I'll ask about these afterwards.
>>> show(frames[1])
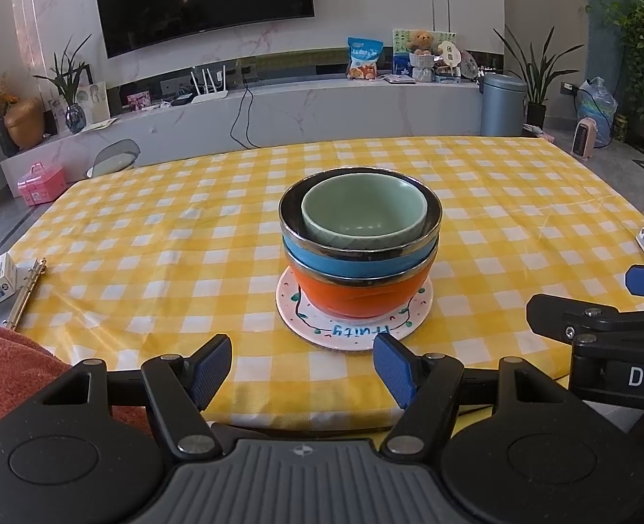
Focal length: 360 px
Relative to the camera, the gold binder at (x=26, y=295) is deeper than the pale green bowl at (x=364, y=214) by 5cm.
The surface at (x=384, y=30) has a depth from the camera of 161cm.
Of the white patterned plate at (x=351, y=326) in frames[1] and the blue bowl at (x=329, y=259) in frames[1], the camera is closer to the blue bowl.
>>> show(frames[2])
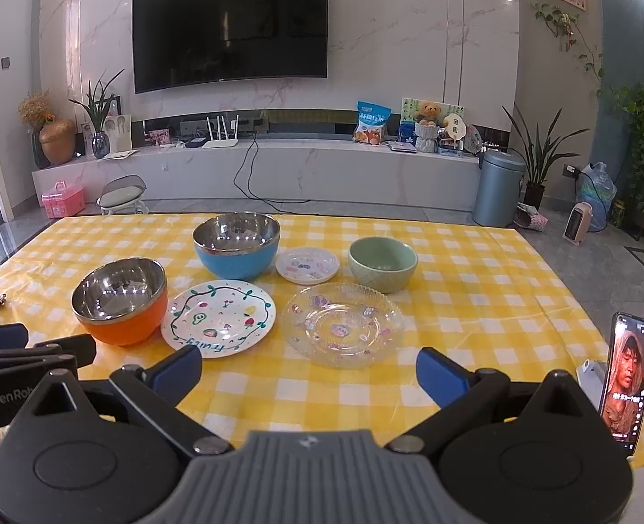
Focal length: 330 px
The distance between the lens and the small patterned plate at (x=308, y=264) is 50cm.
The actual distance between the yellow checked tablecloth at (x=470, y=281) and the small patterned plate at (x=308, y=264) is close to 26cm.
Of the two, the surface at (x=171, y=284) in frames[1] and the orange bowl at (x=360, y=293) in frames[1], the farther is the surface at (x=171, y=284) in frames[1].
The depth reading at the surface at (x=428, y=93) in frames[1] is 161cm.
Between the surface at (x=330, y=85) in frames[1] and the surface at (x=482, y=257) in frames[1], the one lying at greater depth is the surface at (x=330, y=85) in frames[1].
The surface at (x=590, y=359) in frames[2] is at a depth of 33cm.
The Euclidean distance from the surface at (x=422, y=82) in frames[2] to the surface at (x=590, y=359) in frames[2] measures 172cm.
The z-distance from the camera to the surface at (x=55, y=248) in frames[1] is 44cm.
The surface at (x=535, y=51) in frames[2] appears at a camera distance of 141cm.
